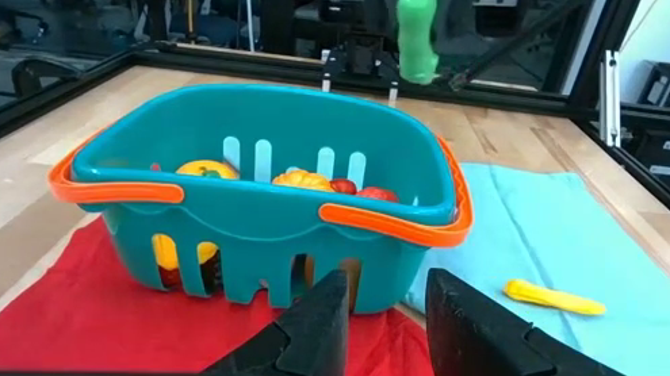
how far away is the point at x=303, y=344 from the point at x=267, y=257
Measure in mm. 182 mm
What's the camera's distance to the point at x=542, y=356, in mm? 61 mm
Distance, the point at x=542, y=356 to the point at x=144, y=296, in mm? 271 mm
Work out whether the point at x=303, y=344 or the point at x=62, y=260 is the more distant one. the point at x=62, y=260
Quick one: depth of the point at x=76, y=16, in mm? 3399 mm
